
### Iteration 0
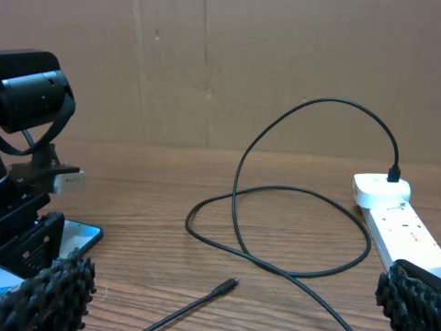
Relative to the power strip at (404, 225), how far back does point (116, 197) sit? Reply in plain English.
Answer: Seen from the camera, point (116, 197) lies further off than the power strip at (404, 225) by about 0.14 metres.
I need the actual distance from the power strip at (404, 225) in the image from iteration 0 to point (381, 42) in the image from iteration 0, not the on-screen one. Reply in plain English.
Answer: As the crow flies, the power strip at (404, 225) in the image from iteration 0 to point (381, 42) in the image from iteration 0 is 0.33 metres.

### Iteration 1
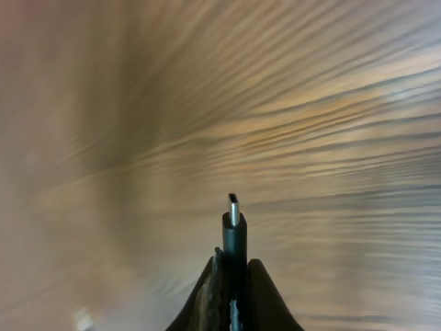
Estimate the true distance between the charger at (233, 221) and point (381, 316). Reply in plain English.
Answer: The direct distance between the charger at (233, 221) and point (381, 316) works out to 0.18 metres.
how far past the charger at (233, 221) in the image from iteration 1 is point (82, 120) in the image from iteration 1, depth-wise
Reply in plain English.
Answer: Subtracting the depth of the charger at (233, 221) in the image from iteration 1 from that of point (82, 120) in the image from iteration 1 gives 0.36 metres.
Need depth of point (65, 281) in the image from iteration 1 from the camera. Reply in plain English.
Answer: Along the camera's viewing axis, point (65, 281) in the image from iteration 1 is 0.83 metres out.
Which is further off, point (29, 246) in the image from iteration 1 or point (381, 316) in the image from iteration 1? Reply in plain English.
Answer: Of point (29, 246) in the image from iteration 1 and point (381, 316) in the image from iteration 1, the camera is farther from point (29, 246) in the image from iteration 1.
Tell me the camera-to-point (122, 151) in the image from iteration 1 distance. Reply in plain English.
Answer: Measured from the camera, point (122, 151) in the image from iteration 1 is 0.39 metres away.
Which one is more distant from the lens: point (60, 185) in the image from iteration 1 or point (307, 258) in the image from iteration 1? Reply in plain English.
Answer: When point (60, 185) in the image from iteration 1 and point (307, 258) in the image from iteration 1 are compared by camera distance, the farther is point (60, 185) in the image from iteration 1.
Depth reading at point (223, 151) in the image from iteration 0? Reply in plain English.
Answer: In camera coordinates, point (223, 151) in the image from iteration 0 has a depth of 0.63 metres.
